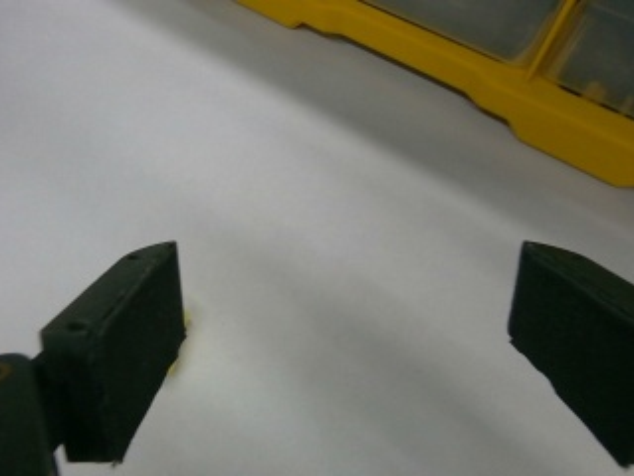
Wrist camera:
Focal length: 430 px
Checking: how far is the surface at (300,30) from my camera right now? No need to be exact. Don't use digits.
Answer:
Ten inches.
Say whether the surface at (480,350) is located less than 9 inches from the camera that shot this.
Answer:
Yes.
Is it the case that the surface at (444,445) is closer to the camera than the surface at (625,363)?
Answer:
No.
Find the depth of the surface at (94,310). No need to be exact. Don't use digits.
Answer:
Three inches.
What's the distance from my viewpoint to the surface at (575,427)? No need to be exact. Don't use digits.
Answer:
Six inches.
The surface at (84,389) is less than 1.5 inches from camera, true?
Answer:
No.
